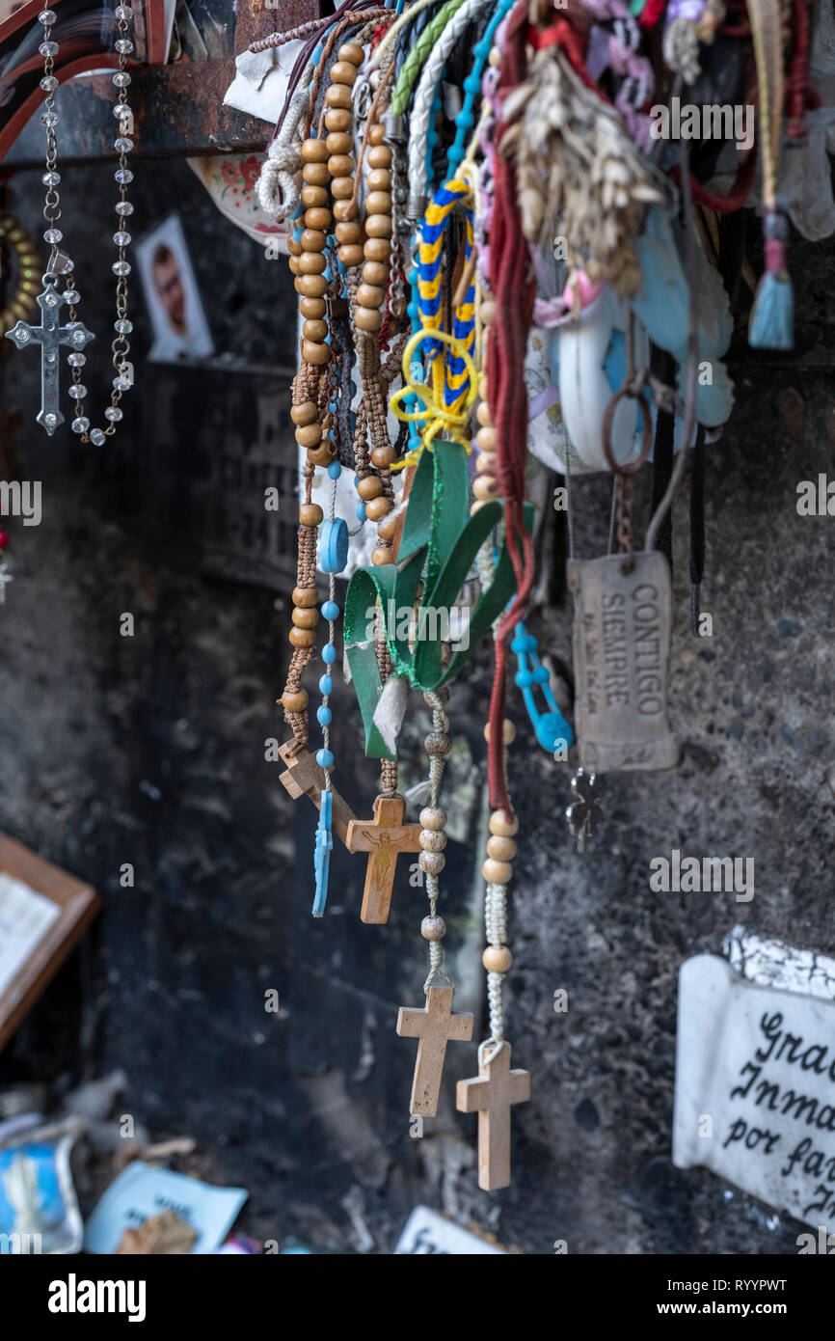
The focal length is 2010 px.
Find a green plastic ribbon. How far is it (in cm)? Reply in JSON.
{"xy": [442, 577], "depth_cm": 59.5}
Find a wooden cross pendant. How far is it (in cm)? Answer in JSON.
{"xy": [494, 1113], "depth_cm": 63.6}
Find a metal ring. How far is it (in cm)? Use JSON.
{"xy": [645, 432], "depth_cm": 58.5}
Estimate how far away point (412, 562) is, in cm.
62.4
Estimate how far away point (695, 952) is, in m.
0.787
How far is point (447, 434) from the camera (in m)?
0.622
